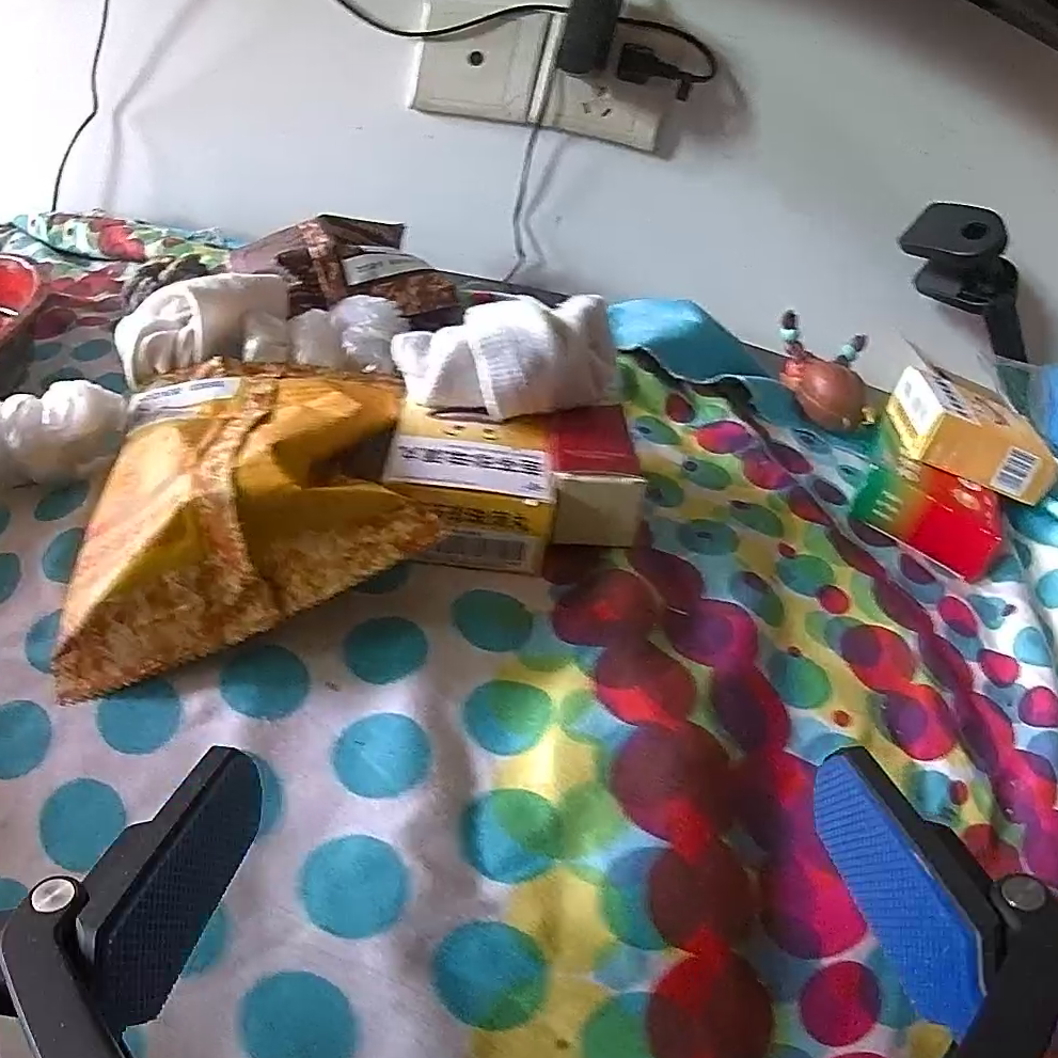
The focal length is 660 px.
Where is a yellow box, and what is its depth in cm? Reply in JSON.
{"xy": [967, 435], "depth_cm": 26.5}
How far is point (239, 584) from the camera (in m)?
0.155
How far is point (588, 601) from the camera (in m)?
0.201
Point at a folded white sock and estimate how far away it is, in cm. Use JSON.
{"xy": [507, 357], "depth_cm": 20.0}
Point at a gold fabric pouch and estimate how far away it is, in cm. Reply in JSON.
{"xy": [219, 531], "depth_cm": 15.2}
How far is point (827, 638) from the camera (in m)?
0.216
